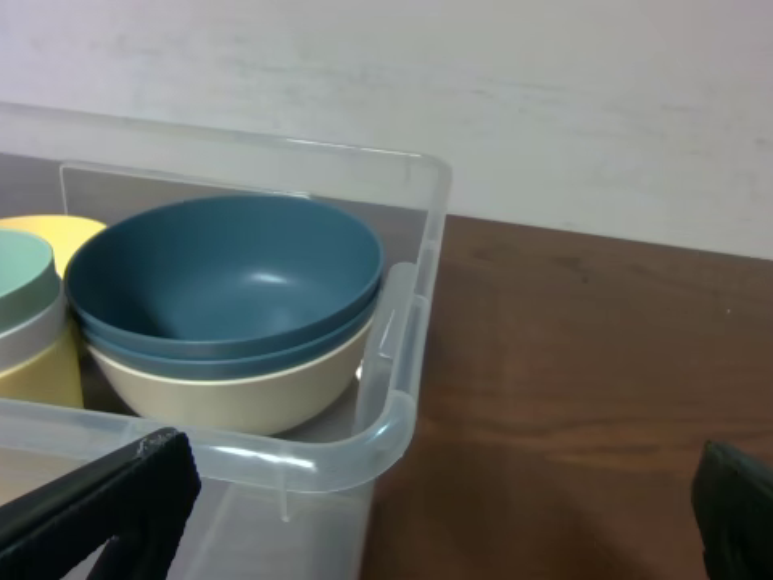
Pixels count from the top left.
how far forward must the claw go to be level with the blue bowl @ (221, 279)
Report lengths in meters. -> Around 0.252 meters to go.
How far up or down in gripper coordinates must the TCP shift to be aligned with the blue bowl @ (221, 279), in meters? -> The up/down offset of the blue bowl @ (221, 279) from the tool axis, in the gripper's frame, is 0.071 meters down.
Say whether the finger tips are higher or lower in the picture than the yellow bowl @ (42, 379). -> The finger tips are lower in the picture.
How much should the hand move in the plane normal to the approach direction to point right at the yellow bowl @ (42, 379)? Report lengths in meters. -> The in-plane displacement from the gripper axis to the yellow bowl @ (42, 379) amounts to 0.166 meters left and 0.054 meters down.
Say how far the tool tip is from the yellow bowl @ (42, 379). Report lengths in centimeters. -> Distance is 20.6 centimeters.
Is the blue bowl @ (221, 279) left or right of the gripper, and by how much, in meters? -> Roughly 0.148 meters left for the blue bowl @ (221, 279).
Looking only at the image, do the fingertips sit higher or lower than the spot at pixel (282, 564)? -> In the image, the fingertips appear higher than the spot at pixel (282, 564).
